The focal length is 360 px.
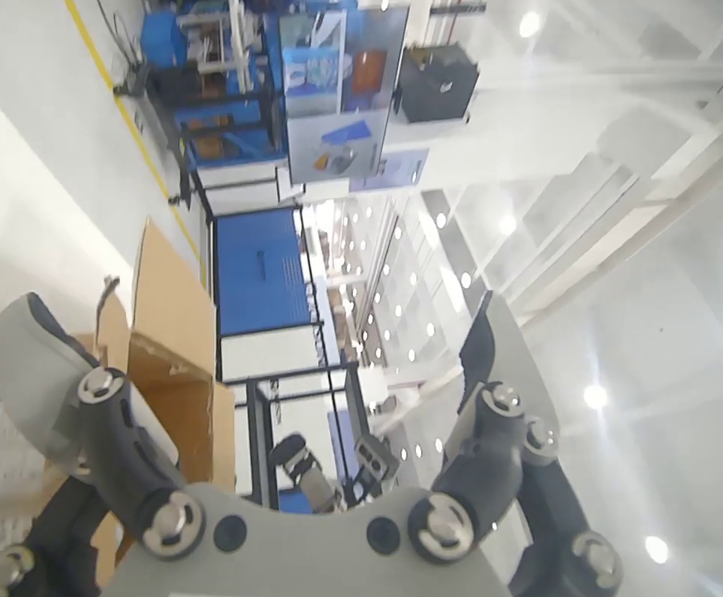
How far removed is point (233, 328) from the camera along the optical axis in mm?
3417

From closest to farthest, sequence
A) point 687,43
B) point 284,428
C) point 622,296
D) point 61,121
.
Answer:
point 61,121 < point 284,428 < point 687,43 < point 622,296

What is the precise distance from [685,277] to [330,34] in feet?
23.970

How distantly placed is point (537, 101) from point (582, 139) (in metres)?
0.865

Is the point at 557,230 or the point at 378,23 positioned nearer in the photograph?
the point at 378,23

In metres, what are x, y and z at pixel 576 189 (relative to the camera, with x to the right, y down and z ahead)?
(3.836, -1.953, 6.785)

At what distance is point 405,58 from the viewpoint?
11.312 ft

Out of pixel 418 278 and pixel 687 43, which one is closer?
pixel 687 43

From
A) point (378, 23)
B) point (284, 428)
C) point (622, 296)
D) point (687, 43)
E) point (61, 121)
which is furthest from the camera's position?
point (622, 296)

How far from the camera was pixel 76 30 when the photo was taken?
149.0 centimetres

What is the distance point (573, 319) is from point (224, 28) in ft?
28.013

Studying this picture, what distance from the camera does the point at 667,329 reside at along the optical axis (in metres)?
6.885

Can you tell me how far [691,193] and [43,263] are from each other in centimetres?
753.9

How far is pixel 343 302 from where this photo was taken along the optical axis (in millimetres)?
8841

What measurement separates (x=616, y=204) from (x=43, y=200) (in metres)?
6.841

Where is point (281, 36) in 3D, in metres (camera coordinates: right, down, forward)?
(-0.480, -1.611, 2.048)

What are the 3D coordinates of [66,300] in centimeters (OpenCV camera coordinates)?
(-39.6, 0.5, 42.7)

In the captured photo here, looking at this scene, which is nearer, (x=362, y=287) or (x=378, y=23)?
(x=378, y=23)

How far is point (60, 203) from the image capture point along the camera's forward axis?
426mm

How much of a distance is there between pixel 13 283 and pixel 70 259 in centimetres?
11.7

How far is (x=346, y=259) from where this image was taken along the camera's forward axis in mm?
8572

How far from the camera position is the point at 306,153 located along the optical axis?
287.4 cm

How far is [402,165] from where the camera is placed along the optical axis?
3965mm
